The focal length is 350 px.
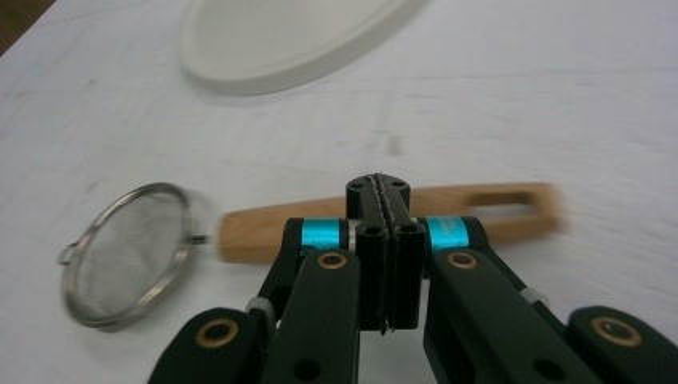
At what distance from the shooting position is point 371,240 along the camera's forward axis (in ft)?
0.234

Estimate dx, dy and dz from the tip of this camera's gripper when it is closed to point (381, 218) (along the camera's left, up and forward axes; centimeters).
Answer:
(-0.1, 0.1, -3.5)

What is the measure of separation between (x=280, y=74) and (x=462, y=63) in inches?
3.67

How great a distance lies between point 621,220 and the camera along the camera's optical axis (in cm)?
10.1

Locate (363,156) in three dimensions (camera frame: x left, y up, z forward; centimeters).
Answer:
(-1.1, 1.5, 14.9)

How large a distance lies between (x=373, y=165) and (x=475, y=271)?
0.288ft

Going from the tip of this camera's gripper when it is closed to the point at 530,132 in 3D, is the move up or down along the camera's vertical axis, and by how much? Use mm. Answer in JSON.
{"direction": "up", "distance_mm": 28}

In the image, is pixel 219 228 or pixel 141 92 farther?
pixel 141 92

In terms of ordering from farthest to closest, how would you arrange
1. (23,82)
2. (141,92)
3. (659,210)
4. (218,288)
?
(23,82) > (141,92) > (218,288) > (659,210)

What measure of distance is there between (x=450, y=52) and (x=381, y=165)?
0.066m

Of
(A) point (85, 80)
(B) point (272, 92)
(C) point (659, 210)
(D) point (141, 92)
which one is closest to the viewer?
(C) point (659, 210)

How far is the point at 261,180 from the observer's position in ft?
0.543

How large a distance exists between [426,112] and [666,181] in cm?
8.1

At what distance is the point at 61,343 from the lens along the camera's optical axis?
0.532 ft

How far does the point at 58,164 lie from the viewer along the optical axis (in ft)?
0.833

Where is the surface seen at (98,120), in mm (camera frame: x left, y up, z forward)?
(184, 54, 264)

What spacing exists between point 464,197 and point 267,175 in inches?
3.74

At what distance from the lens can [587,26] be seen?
13.9 cm

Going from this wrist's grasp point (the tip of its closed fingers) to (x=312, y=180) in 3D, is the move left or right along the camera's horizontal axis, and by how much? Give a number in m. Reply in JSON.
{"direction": "left", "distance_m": 0.020}

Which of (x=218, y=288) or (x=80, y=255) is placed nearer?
(x=218, y=288)

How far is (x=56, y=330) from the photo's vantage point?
16.7cm

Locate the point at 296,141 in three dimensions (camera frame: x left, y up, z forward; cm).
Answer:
(2.0, 2.4, 16.9)

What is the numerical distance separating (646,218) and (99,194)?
0.261 m

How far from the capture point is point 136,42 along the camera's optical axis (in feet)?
1.036

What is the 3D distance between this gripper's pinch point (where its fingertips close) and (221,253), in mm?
54

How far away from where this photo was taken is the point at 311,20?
0.197 metres
